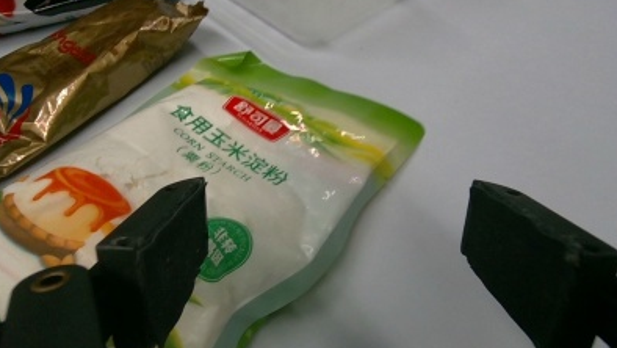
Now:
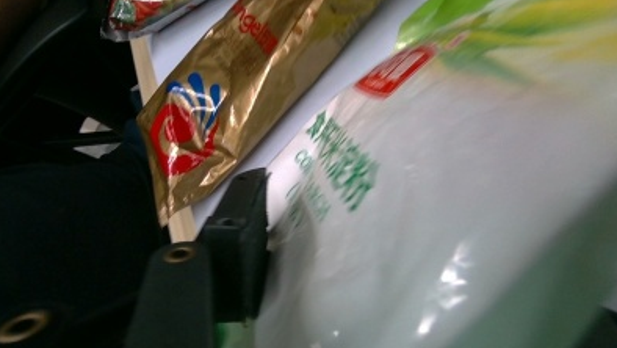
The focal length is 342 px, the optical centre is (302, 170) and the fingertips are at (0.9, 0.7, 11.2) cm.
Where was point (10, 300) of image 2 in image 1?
out of view
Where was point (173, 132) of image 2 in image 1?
out of view
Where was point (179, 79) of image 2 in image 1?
out of view
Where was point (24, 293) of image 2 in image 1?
out of view
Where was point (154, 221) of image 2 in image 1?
out of view
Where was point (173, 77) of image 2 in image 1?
out of view
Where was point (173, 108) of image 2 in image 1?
out of view
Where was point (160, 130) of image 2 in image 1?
out of view
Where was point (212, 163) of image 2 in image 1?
[15, 146]
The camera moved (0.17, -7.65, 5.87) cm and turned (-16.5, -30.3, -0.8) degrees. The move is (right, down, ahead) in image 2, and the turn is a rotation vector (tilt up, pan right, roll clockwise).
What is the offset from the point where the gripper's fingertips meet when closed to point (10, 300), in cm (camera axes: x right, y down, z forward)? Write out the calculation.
Match in image 1: out of view, so can't triangulate
Depth by eye ~ 21.0 cm
Right of the camera ~ -18.1 cm
Down from the camera ~ 8.0 cm
From the fingertips = (right, down, depth) - fingertips = (-18.1, 8.0, 21.0) - (0.9, 0.7, 11.2) = (-19.0, 7.3, 9.8) cm
Between the fingers? no
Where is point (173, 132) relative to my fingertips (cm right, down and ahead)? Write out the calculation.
Match in image 1: out of view, so can't triangulate
Depth by eye ~ 18.7 cm
Right of the camera = (x - centre x) * depth / focal length = (173 - 302) * 18.7 / 342 = -7.1 cm
Down from the camera = (y - centre y) * depth / focal length = (132 - 170) * 18.7 / 342 = -2.1 cm
From the fingertips = (right, down, depth) - fingertips = (-7.1, -2.1, 18.7) - (0.9, 0.7, 11.2) = (-8.0, -2.8, 7.5) cm
Between the fingers? no
